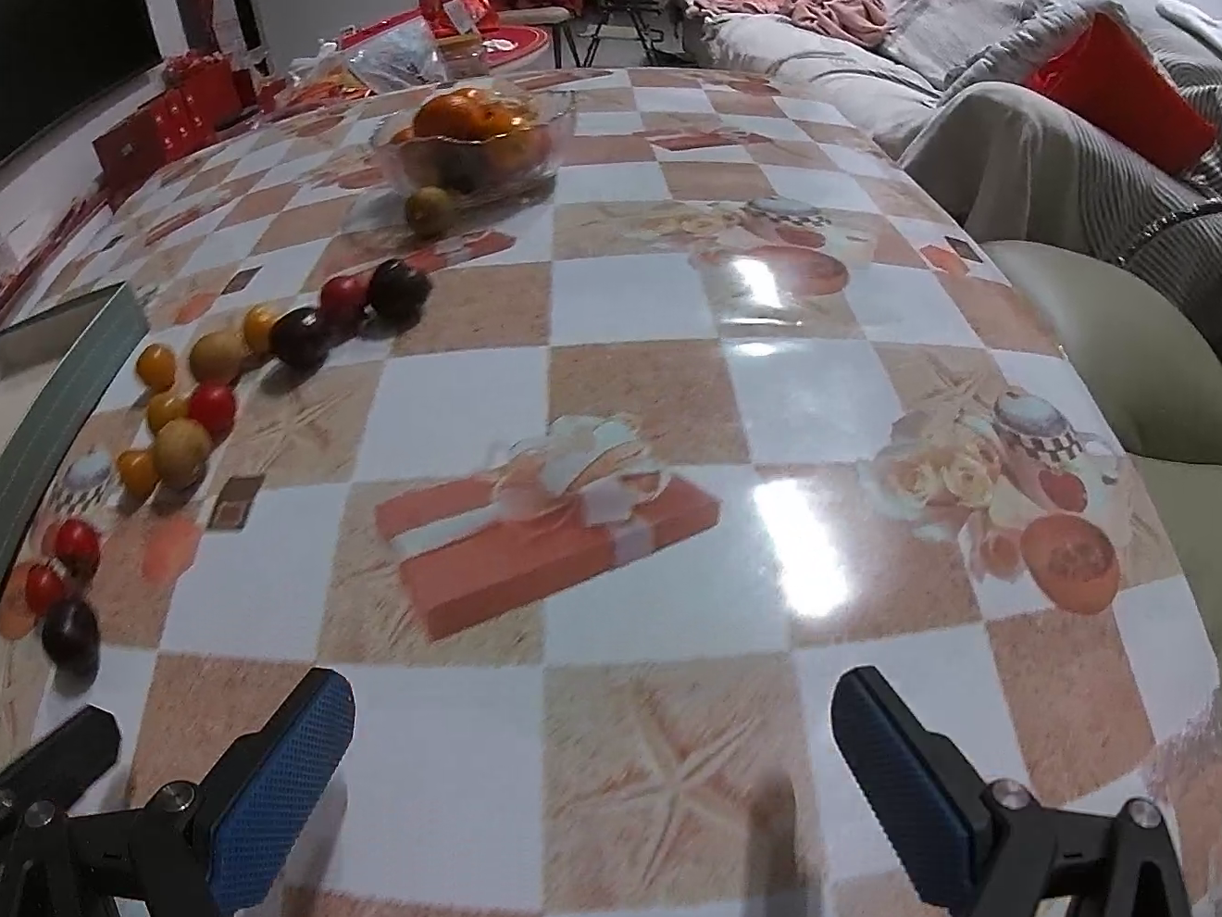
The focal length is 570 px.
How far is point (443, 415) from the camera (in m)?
0.194
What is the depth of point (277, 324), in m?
0.203
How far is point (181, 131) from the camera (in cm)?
143.2
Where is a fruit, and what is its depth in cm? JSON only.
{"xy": [154, 366], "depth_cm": 20.7}
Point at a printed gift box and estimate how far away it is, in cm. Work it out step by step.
Pixel: (581, 500)
Edge pixels: (400, 577), (658, 463)
Span in pixels = sqrt((658 - 400)**2 + (577 - 463)**2) = 282 px
True span ~ 8.6 cm
Distance from the camera = focal length * true span / span in pixels = 570 * 8.6 / 282 = 17.4 cm
